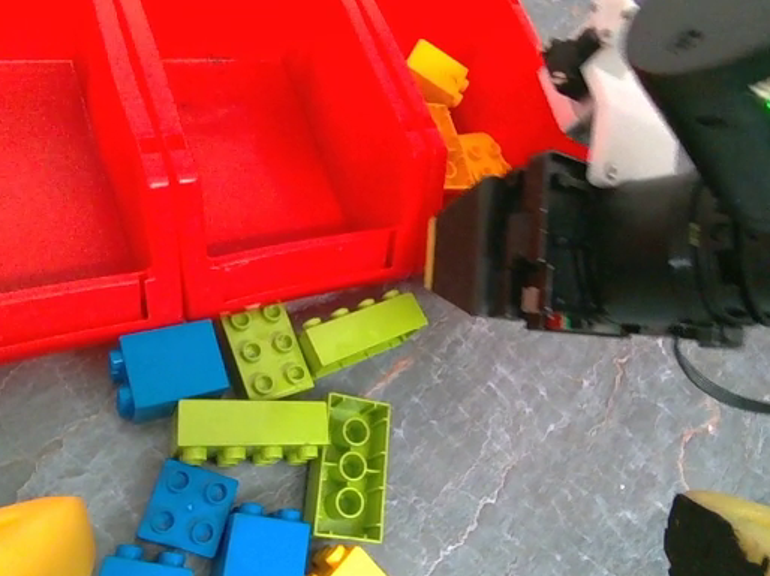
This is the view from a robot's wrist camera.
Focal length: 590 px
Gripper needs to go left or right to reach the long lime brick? Left.
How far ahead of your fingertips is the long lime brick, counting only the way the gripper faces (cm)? Approx. 12.9 cm.
